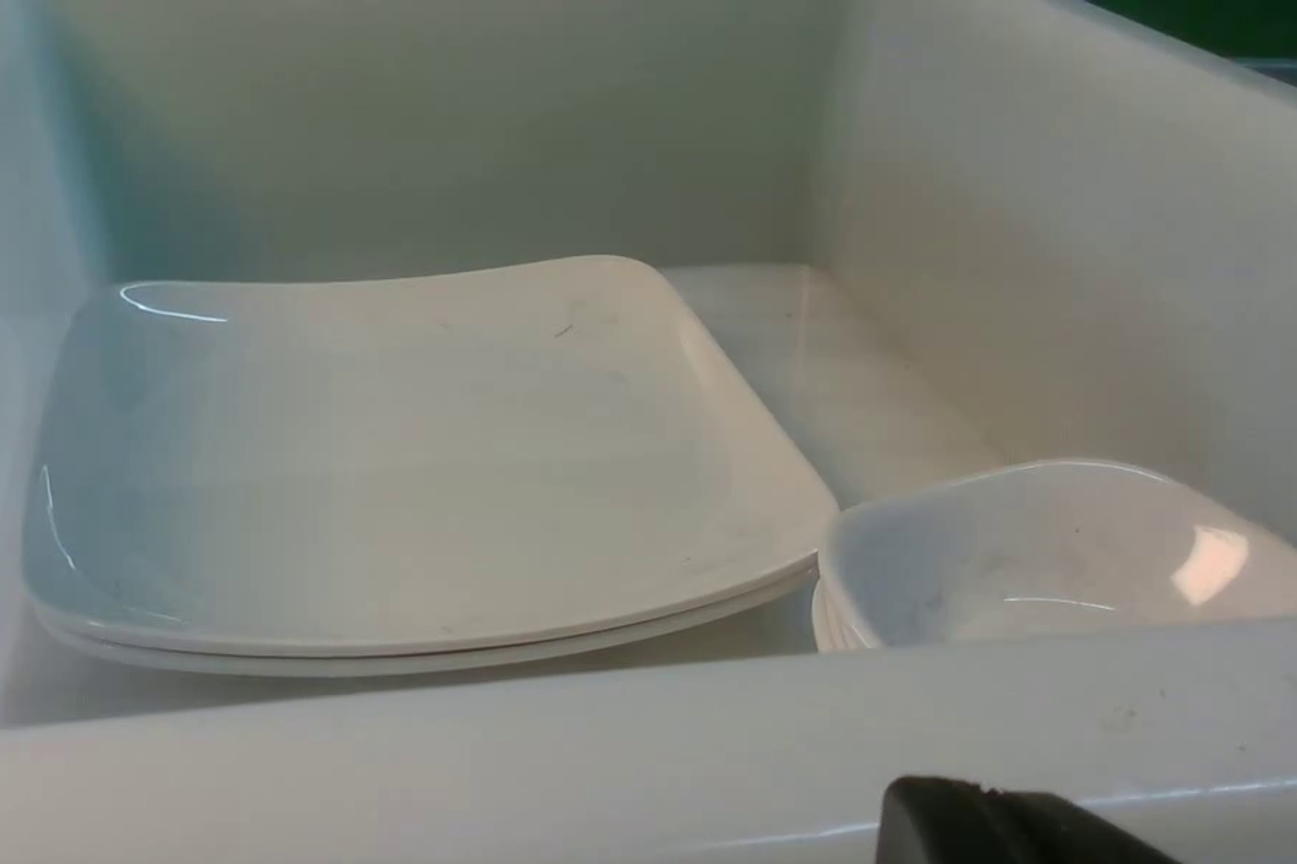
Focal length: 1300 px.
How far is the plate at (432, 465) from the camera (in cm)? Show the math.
Physical size: about 23.3 cm
Edge pixels: (32, 483), (787, 439)
Size in the image = sqrt((787 - 32)^2 + (483 - 439)^2) = 756 px
Depth = focal length * physical size / size in the image = 1300 * 23.3 / 756 = 40.1 cm
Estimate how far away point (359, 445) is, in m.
0.440
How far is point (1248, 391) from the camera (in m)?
0.352
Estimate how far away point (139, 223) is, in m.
0.574
